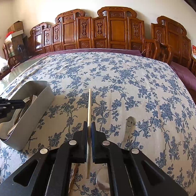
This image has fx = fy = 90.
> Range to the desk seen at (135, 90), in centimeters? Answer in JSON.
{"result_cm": 27}
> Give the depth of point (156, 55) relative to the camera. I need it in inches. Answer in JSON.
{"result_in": 21}
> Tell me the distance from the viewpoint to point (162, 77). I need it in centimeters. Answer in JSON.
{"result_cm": 34}
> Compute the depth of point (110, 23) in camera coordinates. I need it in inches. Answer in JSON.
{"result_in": 36}
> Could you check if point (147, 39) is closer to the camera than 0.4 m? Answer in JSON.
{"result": false}
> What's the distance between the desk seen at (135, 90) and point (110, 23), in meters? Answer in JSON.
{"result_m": 1.15}
